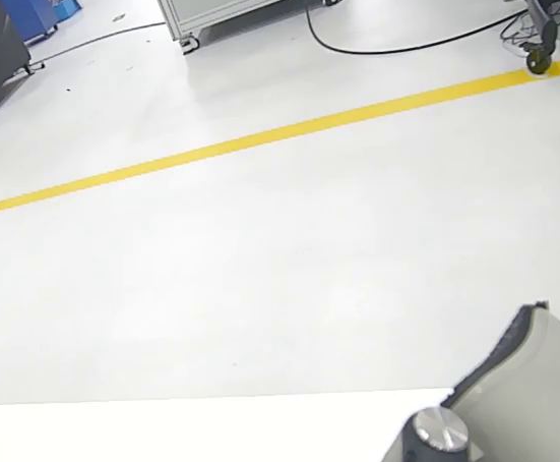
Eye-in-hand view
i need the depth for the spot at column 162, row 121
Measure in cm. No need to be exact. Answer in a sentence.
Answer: From where the picture was taken, the spot at column 162, row 121 is about 225 centimetres away.
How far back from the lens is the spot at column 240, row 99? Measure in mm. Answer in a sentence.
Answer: The spot at column 240, row 99 lies at roughly 2205 millimetres from the camera.
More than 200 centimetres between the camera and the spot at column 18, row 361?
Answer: no
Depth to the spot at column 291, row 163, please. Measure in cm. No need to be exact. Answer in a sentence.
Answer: In this image, the depth of the spot at column 291, row 163 is roughly 171 centimetres.
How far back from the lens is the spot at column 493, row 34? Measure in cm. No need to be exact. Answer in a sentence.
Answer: From the viewpoint of this photo, the spot at column 493, row 34 is 200 centimetres away.
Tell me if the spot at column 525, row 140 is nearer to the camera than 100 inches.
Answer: yes
